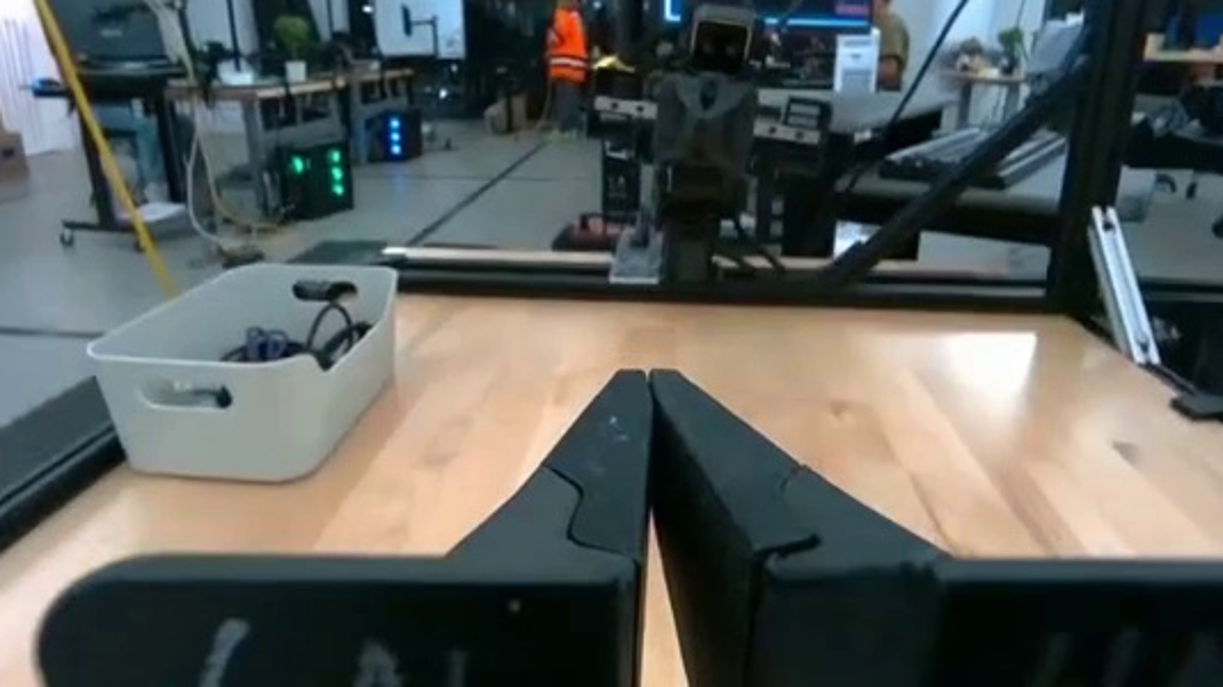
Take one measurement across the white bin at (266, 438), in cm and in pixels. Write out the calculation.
Actual size ~ 19.7 cm
Edges: (97, 372), (392, 372)
Size in pixels = 392 - 97 = 295 px
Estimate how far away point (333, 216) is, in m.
4.726
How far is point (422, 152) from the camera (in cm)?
659.3
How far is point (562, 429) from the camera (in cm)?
50.9
